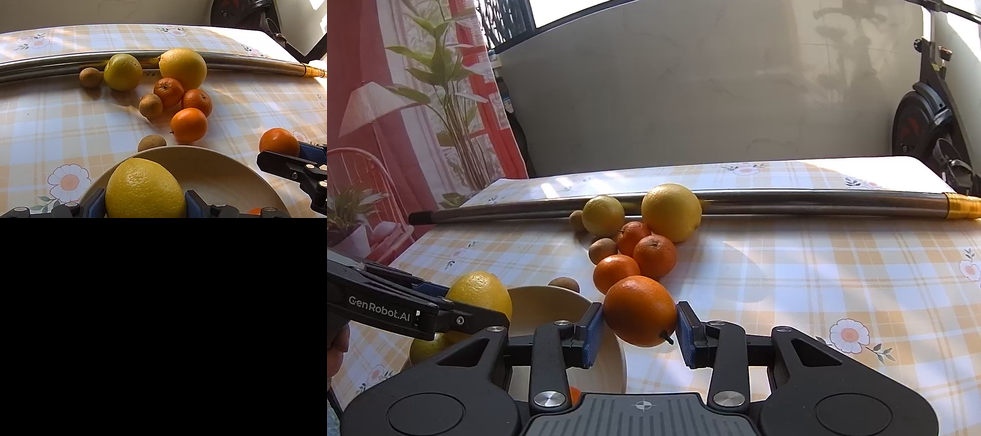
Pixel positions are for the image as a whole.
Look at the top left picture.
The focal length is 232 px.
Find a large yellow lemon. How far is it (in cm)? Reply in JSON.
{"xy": [146, 204], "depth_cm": 11.6}
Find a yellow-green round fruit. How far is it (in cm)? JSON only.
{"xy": [123, 71], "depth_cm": 26.0}
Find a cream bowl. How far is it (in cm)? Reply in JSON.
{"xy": [214, 174], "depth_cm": 21.4}
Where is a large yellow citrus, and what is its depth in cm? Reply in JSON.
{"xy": [183, 67], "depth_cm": 27.2}
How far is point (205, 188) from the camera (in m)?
0.212
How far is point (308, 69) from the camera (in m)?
0.403
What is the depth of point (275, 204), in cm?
18.9
